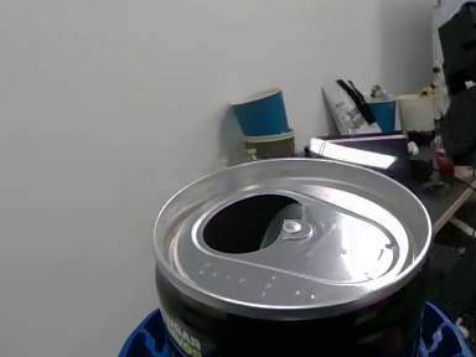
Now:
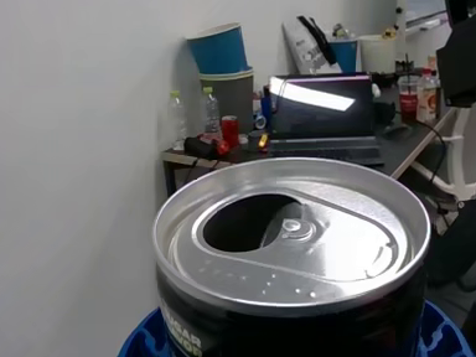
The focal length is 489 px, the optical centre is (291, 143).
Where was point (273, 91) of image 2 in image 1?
[313, 150]
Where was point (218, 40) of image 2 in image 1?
[261, 105]
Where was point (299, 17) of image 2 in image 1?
[338, 81]
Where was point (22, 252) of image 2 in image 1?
[80, 304]
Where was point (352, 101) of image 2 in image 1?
[389, 158]
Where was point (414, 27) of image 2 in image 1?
hidden
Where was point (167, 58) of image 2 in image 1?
[214, 123]
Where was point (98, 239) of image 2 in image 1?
[148, 294]
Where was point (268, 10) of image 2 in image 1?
[308, 75]
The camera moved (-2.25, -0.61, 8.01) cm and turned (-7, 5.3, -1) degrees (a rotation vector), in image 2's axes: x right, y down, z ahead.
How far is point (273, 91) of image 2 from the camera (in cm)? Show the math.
In image 1: (313, 150)
Lens distortion: small
Corrected for the turn = (313, 150) rotated by (7, -5.3, 1) degrees = (268, 90)
Disparity in x = 268 - 273 = -5 px, too small to triangulate
Depth by eye ≈ 170.2 cm
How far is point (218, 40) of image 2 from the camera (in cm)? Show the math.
In image 1: (261, 105)
Lens distortion: small
Corrected for the turn = (261, 105) rotated by (7, -5.3, 1) degrees = (215, 42)
Disparity in x = 215 - 218 = -3 px, too small to triangulate
Depth by eye ≈ 164.0 cm
